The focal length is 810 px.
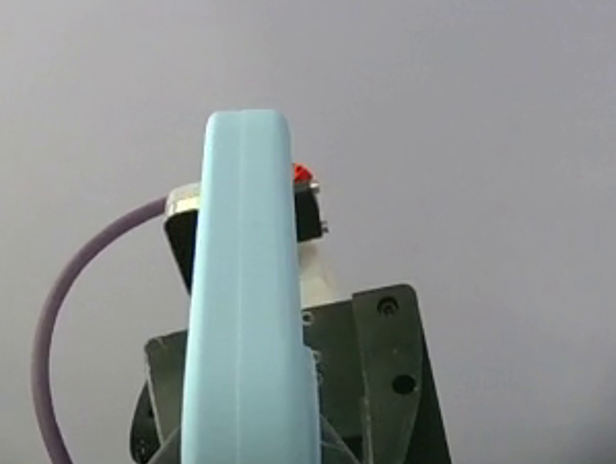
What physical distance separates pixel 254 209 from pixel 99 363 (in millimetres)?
710

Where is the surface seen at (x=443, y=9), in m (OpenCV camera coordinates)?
(0.118, -0.193, 0.742)

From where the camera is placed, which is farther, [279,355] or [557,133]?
[557,133]

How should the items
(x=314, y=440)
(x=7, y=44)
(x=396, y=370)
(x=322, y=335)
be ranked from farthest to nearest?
(x=7, y=44), (x=322, y=335), (x=396, y=370), (x=314, y=440)

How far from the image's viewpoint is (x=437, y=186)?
0.769 metres

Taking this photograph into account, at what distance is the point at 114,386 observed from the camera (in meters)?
0.780

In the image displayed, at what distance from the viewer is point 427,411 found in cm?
27.6

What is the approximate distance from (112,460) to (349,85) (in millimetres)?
432

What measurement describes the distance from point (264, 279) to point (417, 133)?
677 mm

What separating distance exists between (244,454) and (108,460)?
0.769m

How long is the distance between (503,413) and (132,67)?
48.8 centimetres

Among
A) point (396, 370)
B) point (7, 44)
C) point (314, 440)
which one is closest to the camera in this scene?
point (314, 440)

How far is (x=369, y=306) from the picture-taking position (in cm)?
29.1

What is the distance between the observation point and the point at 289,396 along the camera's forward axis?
8.4 centimetres

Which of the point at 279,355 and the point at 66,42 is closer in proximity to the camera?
the point at 279,355

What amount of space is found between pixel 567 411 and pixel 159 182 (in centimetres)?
46.2

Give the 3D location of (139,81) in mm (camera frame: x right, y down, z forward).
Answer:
(-151, -133, 738)

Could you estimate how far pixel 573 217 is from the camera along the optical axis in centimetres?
78.0

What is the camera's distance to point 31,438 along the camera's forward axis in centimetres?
78.9

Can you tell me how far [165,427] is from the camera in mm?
272

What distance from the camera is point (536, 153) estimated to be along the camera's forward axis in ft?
2.520

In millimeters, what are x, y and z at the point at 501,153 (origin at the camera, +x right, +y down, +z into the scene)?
(177, -70, 766)
